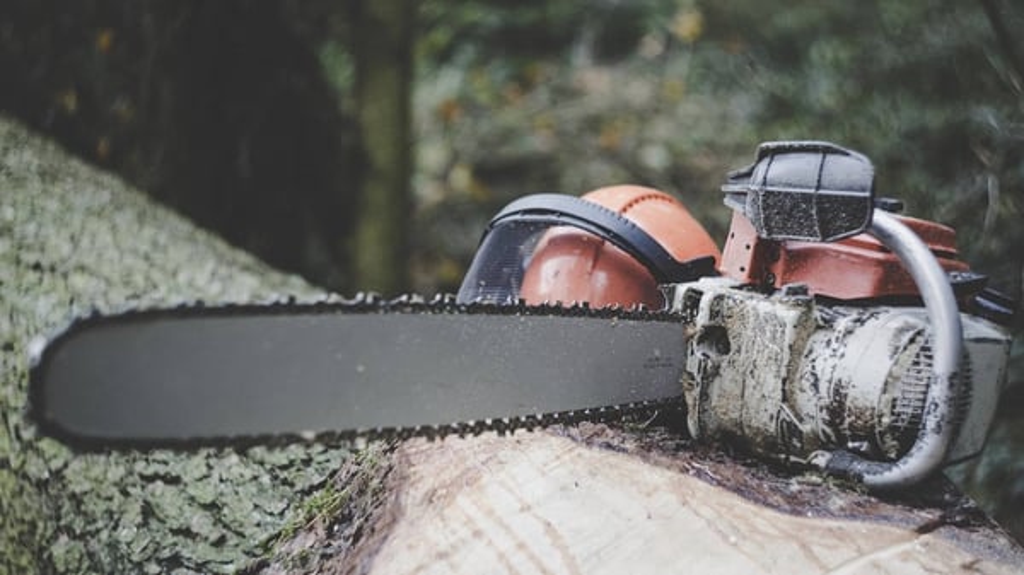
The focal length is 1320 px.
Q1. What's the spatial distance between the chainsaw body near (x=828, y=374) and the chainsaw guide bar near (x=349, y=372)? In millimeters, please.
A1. 363 millimetres.

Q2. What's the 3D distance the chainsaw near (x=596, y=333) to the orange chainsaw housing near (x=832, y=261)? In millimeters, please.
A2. 201 millimetres.

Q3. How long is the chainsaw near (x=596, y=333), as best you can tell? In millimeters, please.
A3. 748 millimetres.

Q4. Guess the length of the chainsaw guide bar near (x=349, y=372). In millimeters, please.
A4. 462 millimetres.

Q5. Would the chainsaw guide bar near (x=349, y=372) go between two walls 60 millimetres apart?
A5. No.

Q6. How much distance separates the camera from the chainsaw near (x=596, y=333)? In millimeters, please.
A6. 1039 millimetres.

